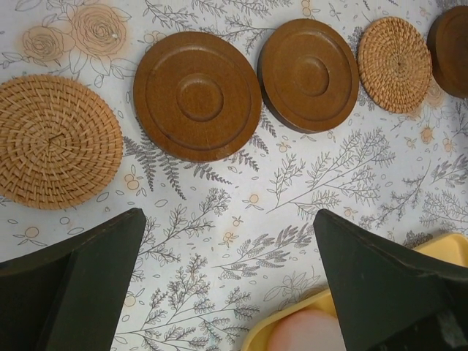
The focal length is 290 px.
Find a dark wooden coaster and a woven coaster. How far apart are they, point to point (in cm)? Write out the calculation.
Dark wooden coaster: at (197, 95), depth ≈ 24.0 cm
Woven coaster: at (61, 134), depth ≈ 20.6 cm
Offset across the image ≈ 10.3 cm
Depth offset = 24.0 - 20.6 = 3.4 cm
Straight-line distance = sqrt(offset across the image^2 + depth offset^2) = sqrt(10.3^2 + 3.4^2) = 10.8 cm
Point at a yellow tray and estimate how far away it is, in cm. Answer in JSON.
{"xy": [449, 248], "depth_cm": 33.8}
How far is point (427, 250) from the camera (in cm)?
32.1
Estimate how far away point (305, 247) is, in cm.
27.9
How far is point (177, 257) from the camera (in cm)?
23.9
